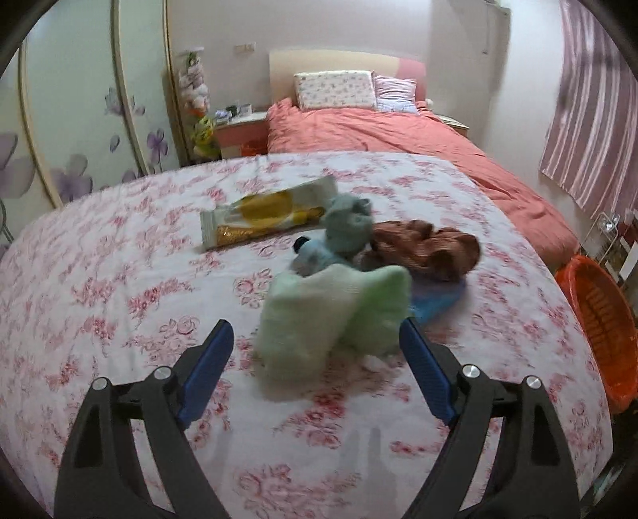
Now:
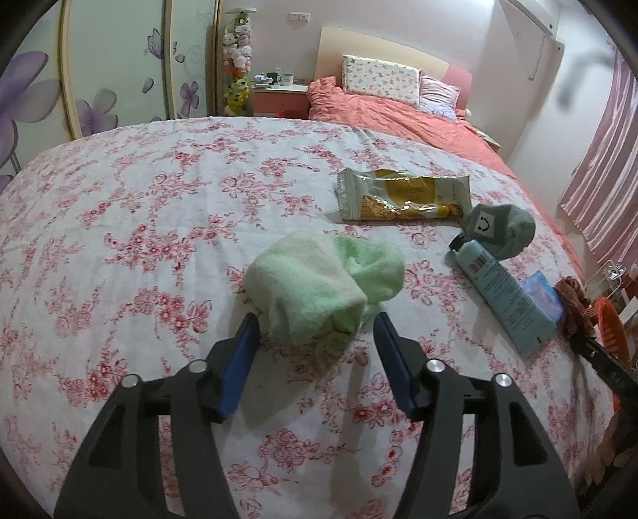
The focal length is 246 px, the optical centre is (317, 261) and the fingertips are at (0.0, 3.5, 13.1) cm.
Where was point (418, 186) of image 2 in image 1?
[273, 202]
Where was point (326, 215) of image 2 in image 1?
[194, 249]
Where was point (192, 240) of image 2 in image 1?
[114, 283]
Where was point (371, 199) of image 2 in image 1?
[225, 227]
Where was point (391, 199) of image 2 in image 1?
[246, 221]
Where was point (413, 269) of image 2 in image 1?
[251, 279]
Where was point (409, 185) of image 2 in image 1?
[263, 203]
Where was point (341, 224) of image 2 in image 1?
[203, 253]
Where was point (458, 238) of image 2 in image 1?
[298, 241]
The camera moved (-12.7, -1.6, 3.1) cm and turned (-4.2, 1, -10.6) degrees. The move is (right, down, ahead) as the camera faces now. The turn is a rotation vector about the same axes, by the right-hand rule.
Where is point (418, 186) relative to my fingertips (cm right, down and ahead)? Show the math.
In image 1: (273, 202)
Lens distortion: too large to triangulate
Depth ≈ 20.1 cm
Right of the camera ≈ 9.1 cm
Down from the camera ≈ -6.7 cm
Offset = (right, down, depth) - fingertips = (9.1, -6.7, 20.1) - (0.0, 3.5, 13.1) = (9.1, -10.2, 7.0) cm
Would the fingertips close on that exact spot? no
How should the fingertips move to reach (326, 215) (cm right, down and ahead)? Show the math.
In image 1: (194, 249)
Lens distortion: too large to triangulate
Depth ≈ 18.8 cm
Right of the camera = (x - centre x) × depth / focal length = (326 - 317) × 18.8 / 246 = 0.7 cm
Down from the camera = (y - centre y) × depth / focal length = (215 - 261) × 18.8 / 246 = -3.5 cm
Offset = (right, down, depth) - fingertips = (0.7, -3.5, 18.8) - (0.0, 3.5, 13.1) = (0.7, -7.0, 5.7) cm
Would the fingertips close on that exact spot? no
